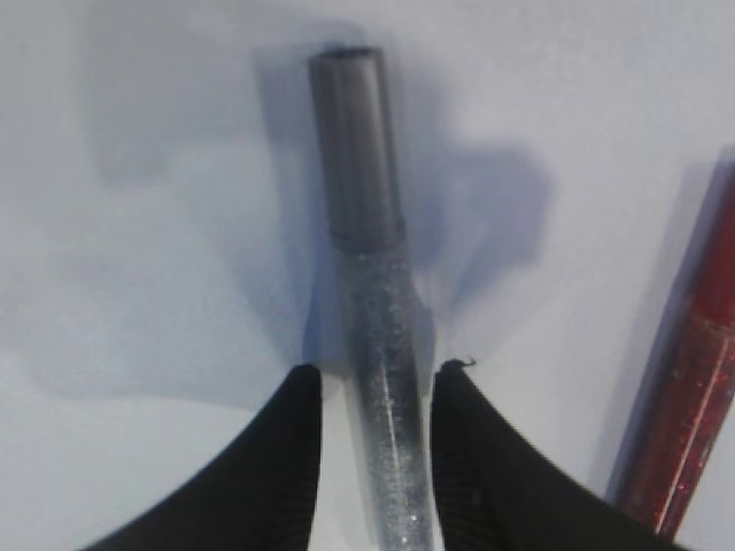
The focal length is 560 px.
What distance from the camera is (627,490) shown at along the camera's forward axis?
152mm

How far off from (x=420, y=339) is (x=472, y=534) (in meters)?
0.05

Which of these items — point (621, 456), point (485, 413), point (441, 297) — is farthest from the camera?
point (621, 456)

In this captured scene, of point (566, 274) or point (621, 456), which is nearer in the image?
point (566, 274)

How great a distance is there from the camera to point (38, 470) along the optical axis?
12.9cm

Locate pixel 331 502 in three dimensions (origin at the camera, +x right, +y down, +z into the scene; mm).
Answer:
(-9, 63, 146)

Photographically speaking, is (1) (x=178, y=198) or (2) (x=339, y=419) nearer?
(1) (x=178, y=198)

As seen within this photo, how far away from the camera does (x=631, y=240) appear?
4.80 inches

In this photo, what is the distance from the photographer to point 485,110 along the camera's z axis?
0.10 m

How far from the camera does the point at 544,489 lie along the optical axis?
0.07m

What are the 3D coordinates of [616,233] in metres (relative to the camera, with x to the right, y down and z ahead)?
(0.053, -0.005, 0.121)

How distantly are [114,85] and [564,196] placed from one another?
0.282 ft

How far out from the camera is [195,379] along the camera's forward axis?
0.12 m

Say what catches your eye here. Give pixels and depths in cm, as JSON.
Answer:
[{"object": "silver glitter glue pen", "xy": [372, 334], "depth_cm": 11.4}]

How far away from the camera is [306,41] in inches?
3.76

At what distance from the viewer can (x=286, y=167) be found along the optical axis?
0.343ft

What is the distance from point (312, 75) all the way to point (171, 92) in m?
0.02

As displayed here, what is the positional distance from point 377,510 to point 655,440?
7.0 cm
